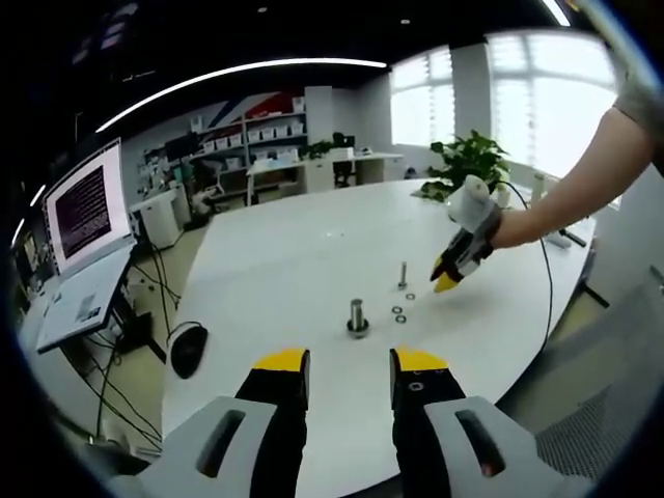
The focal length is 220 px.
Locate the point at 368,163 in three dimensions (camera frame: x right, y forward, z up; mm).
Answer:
(386, 3591, 1556)

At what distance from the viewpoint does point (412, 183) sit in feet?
4.34

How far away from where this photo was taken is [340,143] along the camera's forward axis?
11.680ft

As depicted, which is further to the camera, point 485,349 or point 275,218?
point 275,218

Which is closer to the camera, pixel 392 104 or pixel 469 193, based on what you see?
pixel 469 193

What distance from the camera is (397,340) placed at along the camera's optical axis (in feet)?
1.07

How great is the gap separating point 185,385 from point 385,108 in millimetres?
5137

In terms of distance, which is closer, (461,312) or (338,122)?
(461,312)

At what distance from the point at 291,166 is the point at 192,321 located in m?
2.92

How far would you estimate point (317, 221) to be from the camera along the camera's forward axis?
79.6cm

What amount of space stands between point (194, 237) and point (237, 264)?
3131 mm

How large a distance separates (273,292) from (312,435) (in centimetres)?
31.2

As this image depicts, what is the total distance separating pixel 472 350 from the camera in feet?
0.94

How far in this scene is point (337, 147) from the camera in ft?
11.28

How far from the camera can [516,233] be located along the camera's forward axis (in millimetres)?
256

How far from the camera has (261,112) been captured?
14.220 feet

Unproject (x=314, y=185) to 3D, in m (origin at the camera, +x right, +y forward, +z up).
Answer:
(-0.454, 3.017, 0.967)
